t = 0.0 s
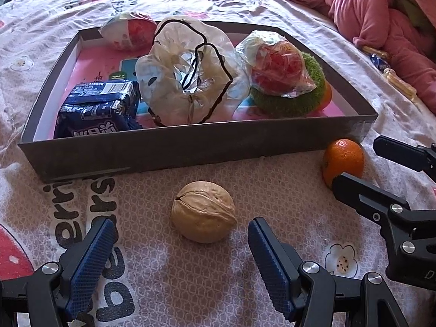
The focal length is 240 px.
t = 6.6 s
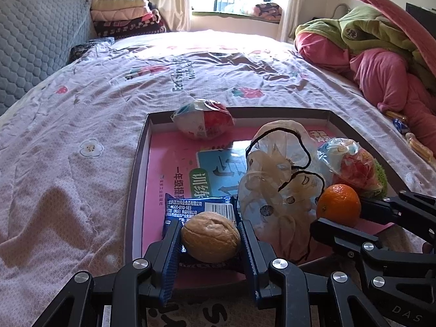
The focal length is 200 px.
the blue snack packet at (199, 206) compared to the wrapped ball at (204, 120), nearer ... The blue snack packet.
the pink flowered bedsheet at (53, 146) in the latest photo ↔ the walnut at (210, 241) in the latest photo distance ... 27 cm.
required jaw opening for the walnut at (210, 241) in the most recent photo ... 3 cm.
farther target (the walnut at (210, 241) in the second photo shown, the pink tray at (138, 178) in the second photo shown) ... The pink tray.
